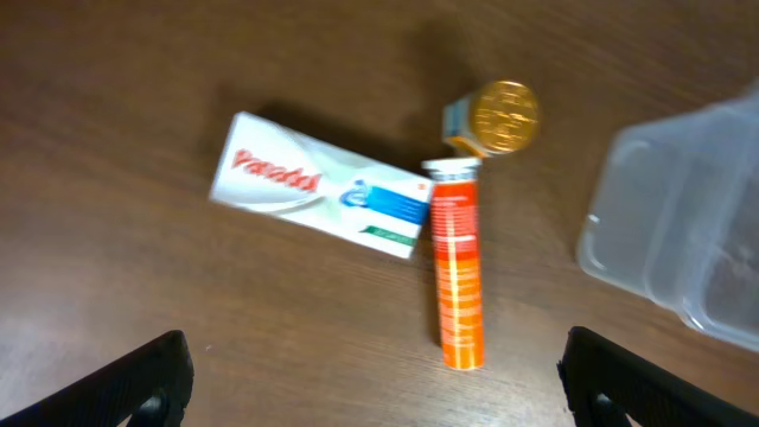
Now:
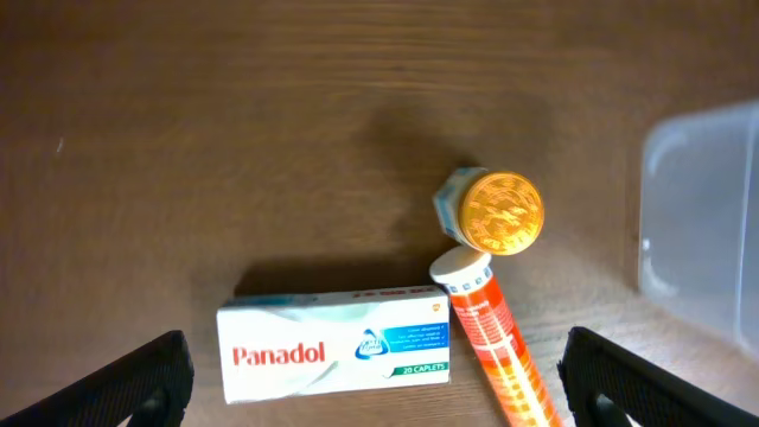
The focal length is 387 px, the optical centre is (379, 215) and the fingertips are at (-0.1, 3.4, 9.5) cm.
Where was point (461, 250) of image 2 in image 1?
[454, 157]
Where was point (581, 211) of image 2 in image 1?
[554, 174]
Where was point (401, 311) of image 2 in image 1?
[392, 177]
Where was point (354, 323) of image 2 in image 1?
[351, 170]
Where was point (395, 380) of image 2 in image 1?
[364, 237]
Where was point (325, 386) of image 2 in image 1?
[303, 217]
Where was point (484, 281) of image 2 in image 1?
[469, 179]
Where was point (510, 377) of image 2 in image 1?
[459, 272]
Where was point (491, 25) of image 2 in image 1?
out of view
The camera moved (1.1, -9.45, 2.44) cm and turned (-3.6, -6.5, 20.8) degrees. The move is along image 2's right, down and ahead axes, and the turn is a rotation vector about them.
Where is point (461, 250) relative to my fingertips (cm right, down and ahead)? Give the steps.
In image 1: (454, 157)
Lens distortion: small
Corrected for the turn = (454, 157) rotated by (3.6, 6.5, -20.8) degrees = (470, 99)
Shift in y = 99 - 250 = -151 px
Pixels from centre = 99 - 215 = -116 px
Depth = (focal length * move down - pixels from centre * move ahead) / shift = (387 * (-9.45) - (-116) * 2.44) / (-151) = (-3657.15 - (-283.04)) / (-151) = -3374.11 / (-151) = 22.3 cm
Right of the camera = (x - centre x) * depth / focal length = (461 - 379) * 22.3 / 387 = 4.7 cm
Down from the camera = (y - centre y) * depth / focal length = (250 - 215) * 22.3 / 387 = 2.0 cm
Offset = (right, down, depth) - fingertips = (4.7, 2.0, 22.3) - (-0.1, 3.4, 9.5) = (4.8, -1.4, 12.8) cm
Between the fingers? no
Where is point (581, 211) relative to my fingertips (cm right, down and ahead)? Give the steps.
In image 1: (554, 174)
Lens distortion: small
Corrected for the turn = (554, 174) rotated by (3.6, 6.5, -20.8) degrees = (579, 74)
Shift in y = 74 - 211 = -137 px
Pixels from centre = 74 - 215 = -141 px
Depth = (focal length * move down - pixels from centre * move ahead) / shift = (387 * (-9.45) - (-141) * 2.44) / (-137) = (-3657.15 - (-344.04)) / (-137) = -3313.11 / (-137) = 24.2 cm
Right of the camera: about 12.8 cm
Down from the camera: about -0.2 cm
Offset = (right, down, depth) - fingertips = (12.8, -0.2, 24.2) - (-0.1, 3.4, 9.5) = (12.9, -3.6, 14.7) cm
Between the fingers? no
